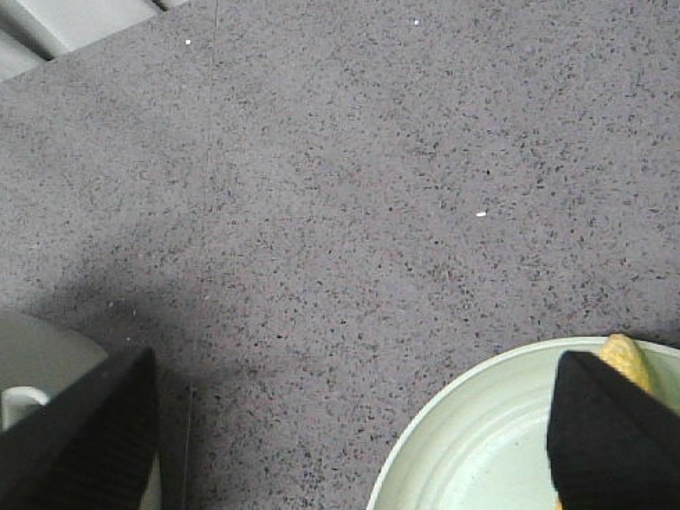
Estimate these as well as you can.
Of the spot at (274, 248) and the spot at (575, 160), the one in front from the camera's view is the spot at (575, 160).
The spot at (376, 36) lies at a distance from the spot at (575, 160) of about 17.4 cm.
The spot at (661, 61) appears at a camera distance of 35.7 cm.
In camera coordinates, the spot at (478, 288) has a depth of 35.1 cm.
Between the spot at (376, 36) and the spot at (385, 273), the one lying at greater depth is the spot at (376, 36).
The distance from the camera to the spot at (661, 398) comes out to 27.0 cm.
